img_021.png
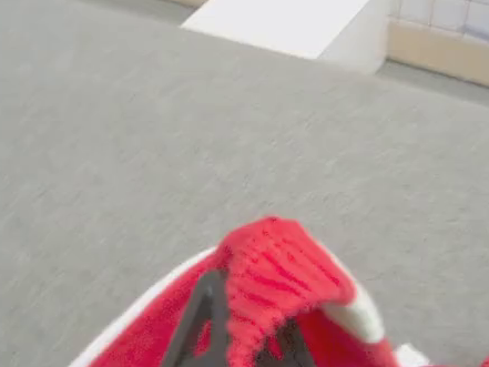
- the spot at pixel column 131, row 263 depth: 26.3 cm.
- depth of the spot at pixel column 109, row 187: 29.8 cm.
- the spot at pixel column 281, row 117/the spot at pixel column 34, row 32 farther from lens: The spot at pixel column 34, row 32.
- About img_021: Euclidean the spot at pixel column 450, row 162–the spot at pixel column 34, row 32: 31.9 cm.
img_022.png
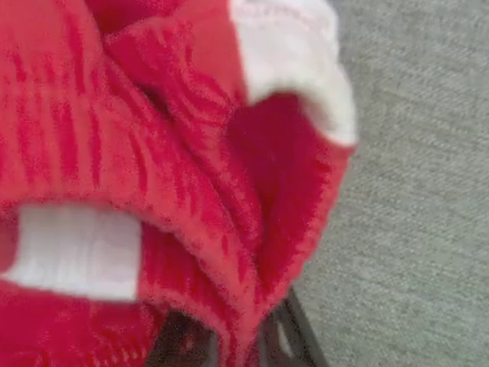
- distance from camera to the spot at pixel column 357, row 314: 11.9 cm.
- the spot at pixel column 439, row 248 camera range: 11.7 cm.
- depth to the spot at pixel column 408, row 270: 11.8 cm.
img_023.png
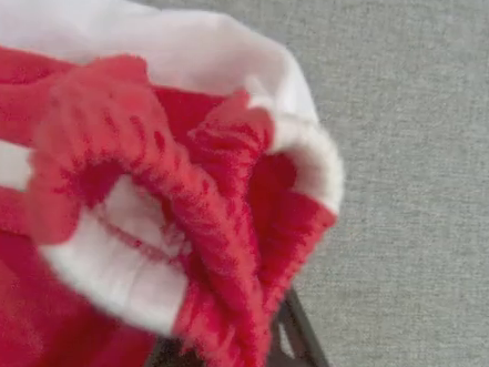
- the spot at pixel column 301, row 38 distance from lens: 15.7 cm.
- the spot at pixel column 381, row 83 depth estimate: 16.5 cm.
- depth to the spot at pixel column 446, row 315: 17.5 cm.
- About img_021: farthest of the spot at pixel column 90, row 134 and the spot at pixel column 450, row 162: The spot at pixel column 90, row 134.
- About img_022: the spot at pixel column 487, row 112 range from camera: 11.7 cm.
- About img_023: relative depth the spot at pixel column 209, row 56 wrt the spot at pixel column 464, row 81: -3.0 cm.
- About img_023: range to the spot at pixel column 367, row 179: 16.4 cm.
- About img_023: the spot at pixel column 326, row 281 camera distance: 16.2 cm.
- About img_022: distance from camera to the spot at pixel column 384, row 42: 12.0 cm.
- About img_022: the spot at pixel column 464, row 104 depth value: 11.7 cm.
